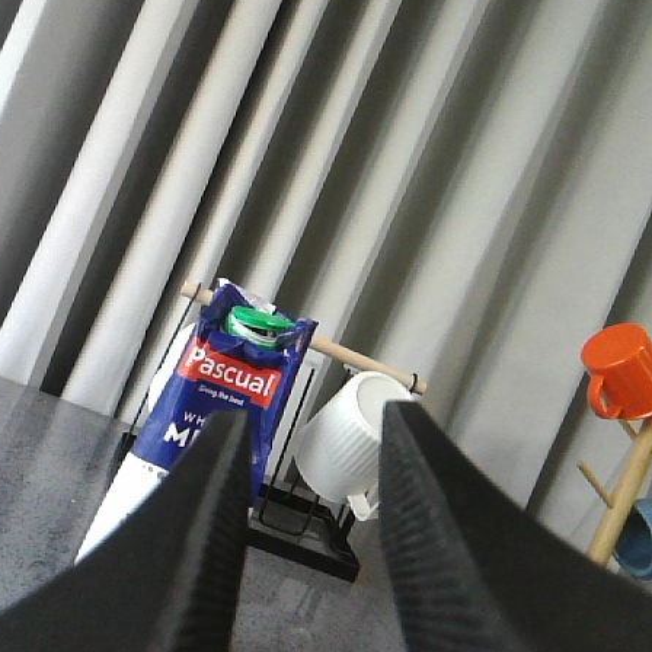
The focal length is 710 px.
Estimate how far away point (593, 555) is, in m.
0.73
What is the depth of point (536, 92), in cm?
80.5
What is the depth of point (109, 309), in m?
0.77
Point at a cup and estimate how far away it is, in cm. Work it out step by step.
Pixel: (338, 444)
Opposite edges: (331, 499), (367, 372)
Size in pixels = √((367 - 331)² + (499 - 372)²) = 132 px
Actual size ≈ 11.9 cm
Distance = focal length × actual size / size in pixels = 710 × 11.9 / 132 = 64.0 cm
